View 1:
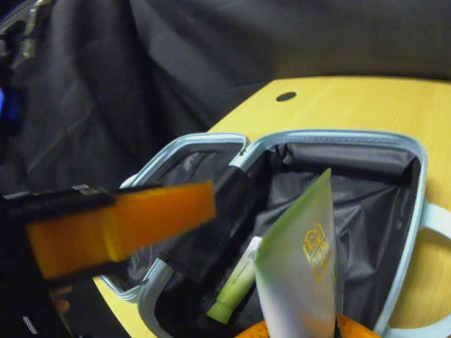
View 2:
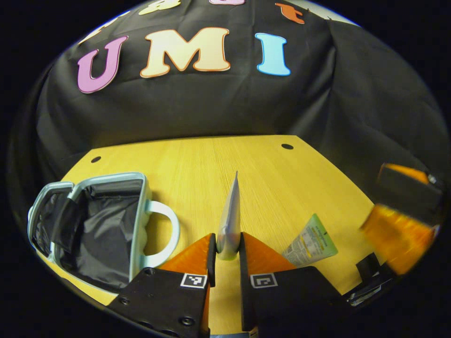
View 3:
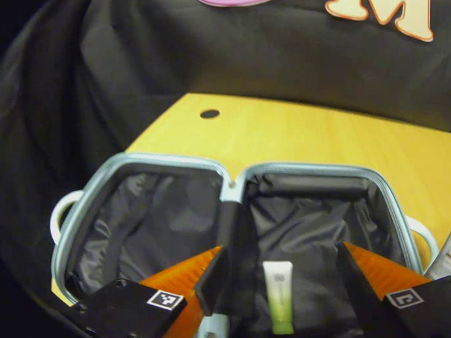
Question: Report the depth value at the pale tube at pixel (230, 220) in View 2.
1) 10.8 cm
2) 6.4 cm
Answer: 1

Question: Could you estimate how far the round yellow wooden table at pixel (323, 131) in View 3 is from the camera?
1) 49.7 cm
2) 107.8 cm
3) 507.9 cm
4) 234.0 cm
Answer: 1

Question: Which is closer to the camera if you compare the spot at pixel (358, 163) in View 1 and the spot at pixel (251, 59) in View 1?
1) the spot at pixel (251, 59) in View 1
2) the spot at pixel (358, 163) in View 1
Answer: 2

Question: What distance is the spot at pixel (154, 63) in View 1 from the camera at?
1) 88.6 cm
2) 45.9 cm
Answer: 1

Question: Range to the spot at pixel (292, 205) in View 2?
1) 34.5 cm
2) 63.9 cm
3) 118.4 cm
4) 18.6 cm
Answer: 1

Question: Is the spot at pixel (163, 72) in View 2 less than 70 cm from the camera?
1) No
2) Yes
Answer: 2

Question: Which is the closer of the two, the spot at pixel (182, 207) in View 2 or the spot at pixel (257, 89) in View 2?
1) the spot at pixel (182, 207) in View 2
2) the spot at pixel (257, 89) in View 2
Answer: 1

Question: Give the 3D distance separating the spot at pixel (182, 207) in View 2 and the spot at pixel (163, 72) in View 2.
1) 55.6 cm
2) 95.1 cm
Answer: 1

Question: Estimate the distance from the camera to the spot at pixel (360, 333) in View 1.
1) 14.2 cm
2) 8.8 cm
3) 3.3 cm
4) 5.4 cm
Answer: 2

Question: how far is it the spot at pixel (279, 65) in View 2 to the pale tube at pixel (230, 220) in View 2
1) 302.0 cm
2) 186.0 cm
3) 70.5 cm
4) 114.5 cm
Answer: 3

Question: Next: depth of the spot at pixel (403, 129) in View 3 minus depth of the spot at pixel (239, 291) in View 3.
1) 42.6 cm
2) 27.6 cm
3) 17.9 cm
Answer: 2

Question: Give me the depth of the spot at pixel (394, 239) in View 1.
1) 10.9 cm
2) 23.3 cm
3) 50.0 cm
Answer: 2

